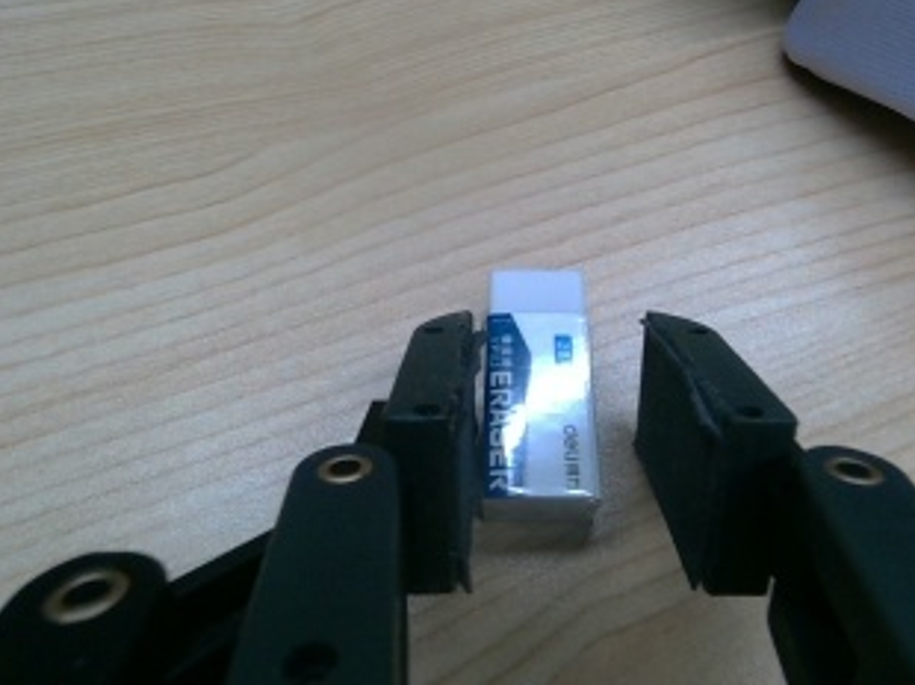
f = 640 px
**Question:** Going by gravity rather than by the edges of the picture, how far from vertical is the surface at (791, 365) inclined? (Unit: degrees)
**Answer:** 90

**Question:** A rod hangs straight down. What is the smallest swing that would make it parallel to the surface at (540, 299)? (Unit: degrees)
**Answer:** 86

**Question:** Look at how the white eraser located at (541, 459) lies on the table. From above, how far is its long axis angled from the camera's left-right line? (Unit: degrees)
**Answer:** 87

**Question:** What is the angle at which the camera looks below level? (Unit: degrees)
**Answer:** 59

